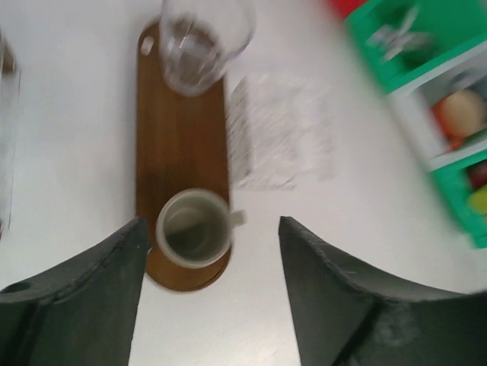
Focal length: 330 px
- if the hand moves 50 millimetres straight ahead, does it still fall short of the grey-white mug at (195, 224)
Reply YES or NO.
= YES
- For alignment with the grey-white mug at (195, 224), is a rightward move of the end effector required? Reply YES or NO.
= NO
